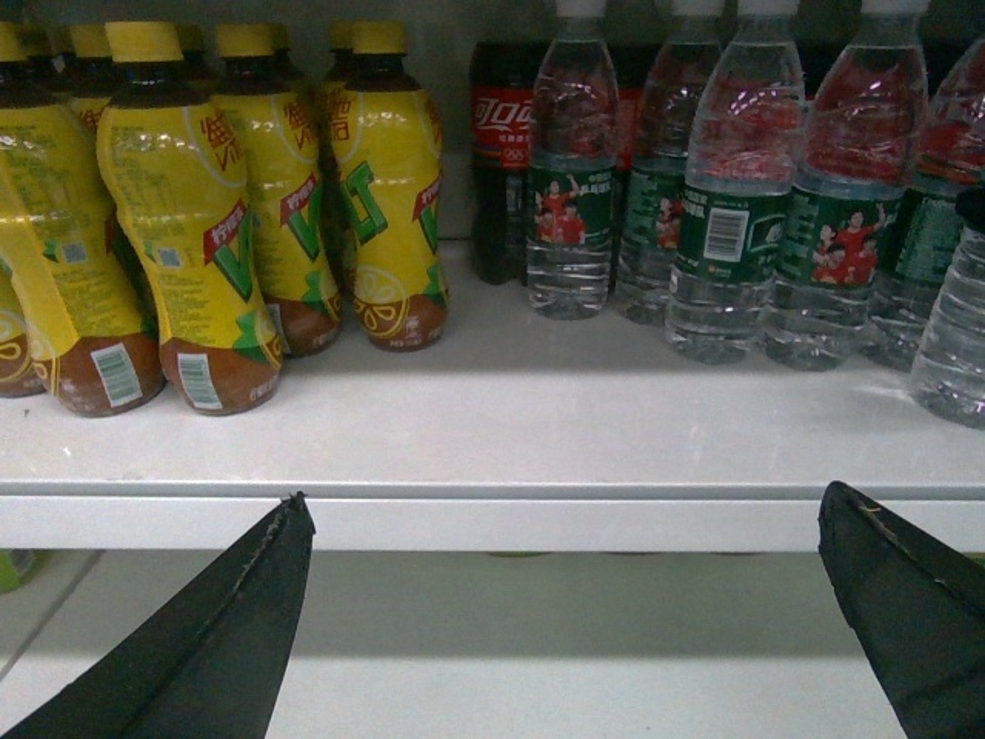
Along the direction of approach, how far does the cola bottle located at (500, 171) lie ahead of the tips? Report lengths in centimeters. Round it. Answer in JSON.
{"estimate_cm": 42}
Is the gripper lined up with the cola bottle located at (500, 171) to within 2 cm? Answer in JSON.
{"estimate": false}
